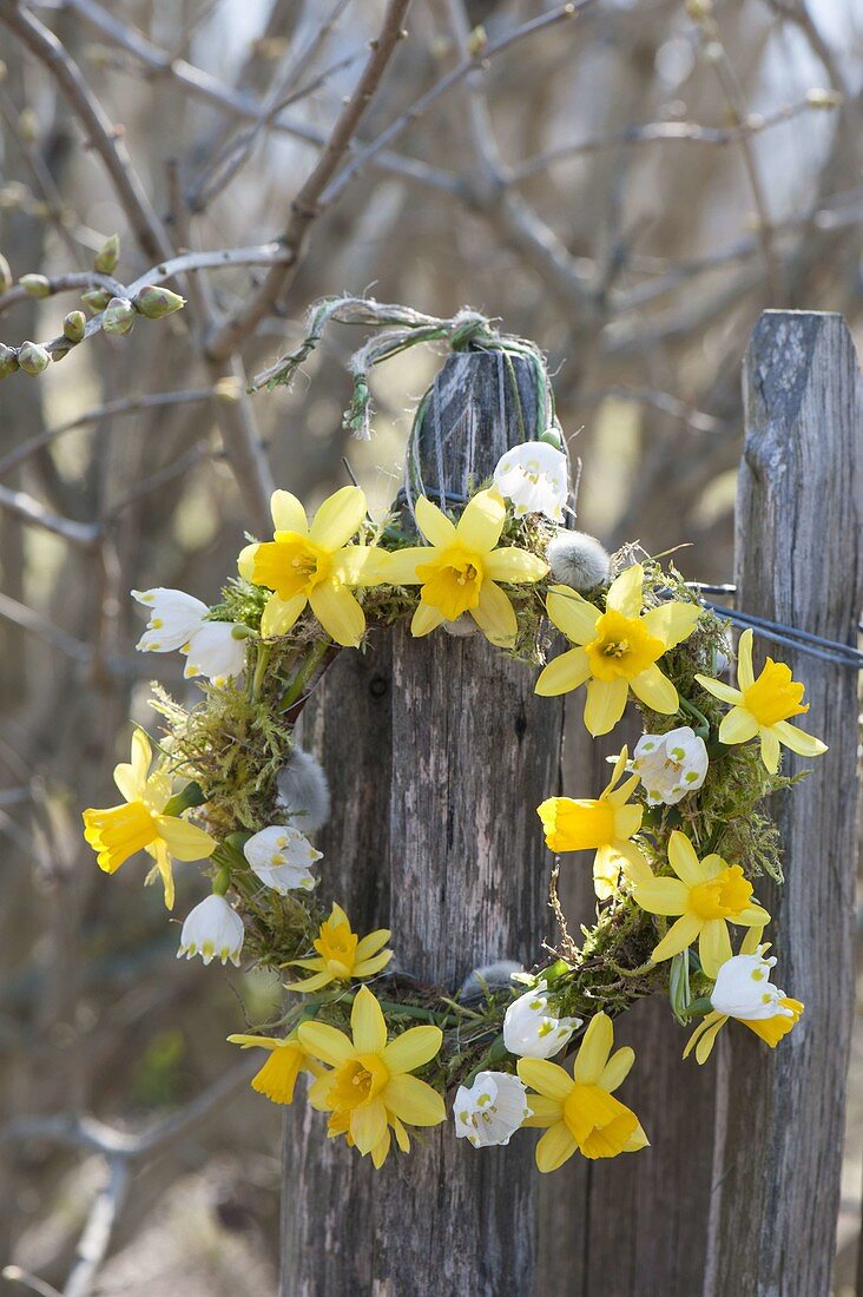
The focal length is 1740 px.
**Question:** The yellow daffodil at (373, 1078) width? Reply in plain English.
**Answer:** To fit around the yellow daffodil at (373, 1078), the fingers should spread 0.057 m.

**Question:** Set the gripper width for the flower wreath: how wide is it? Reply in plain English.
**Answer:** Side to side, the width of the flower wreath is about 0.238 m.

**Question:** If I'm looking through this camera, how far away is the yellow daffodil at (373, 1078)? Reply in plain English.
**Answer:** The yellow daffodil at (373, 1078) sits 0.590 m from the camera.

